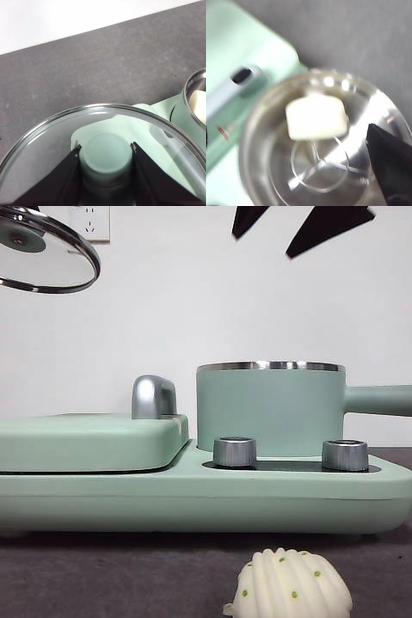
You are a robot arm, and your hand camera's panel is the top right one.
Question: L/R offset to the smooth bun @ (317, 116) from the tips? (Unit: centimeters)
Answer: right by 2.9

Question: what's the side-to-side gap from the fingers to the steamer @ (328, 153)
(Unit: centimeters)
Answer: right by 4.4

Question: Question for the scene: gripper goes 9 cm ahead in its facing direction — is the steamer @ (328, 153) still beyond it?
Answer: Yep

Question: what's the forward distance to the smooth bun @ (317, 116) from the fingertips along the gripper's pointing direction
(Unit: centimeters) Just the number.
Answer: 12.0

